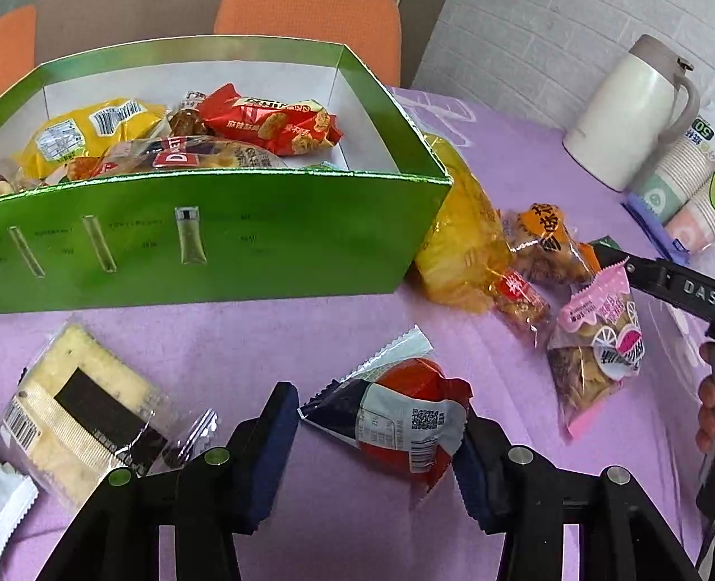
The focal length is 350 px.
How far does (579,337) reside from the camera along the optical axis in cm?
13.4

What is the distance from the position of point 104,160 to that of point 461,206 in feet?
0.593

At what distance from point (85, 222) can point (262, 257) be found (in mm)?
69

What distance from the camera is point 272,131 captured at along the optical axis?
0.633ft

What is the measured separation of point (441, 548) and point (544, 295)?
0.168 meters

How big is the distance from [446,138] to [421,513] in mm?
323

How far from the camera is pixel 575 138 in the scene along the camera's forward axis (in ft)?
1.371

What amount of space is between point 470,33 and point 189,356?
38.55 inches

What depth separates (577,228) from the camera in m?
0.282

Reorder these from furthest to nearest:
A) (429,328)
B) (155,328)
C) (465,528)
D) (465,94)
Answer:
(465,94) → (429,328) → (155,328) → (465,528)

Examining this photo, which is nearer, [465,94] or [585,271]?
[585,271]

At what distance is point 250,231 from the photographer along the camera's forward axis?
0.380 ft

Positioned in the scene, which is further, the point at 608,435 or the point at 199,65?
the point at 199,65

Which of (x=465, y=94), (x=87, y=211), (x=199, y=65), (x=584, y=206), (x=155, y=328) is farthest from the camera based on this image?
(x=465, y=94)

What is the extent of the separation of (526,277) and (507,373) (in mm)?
77

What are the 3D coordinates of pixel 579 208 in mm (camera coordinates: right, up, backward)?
(242, 93, -316)

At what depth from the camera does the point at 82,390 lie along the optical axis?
0.303 ft

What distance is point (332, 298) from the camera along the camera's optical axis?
16.2 cm

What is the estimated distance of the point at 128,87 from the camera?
0.673 ft

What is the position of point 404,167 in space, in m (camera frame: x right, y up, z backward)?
(0.022, 0.058, -0.153)

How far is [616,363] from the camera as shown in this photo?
0.470 ft

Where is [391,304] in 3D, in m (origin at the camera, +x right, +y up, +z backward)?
(0.017, -0.007, -0.168)

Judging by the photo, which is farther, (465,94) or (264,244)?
(465,94)
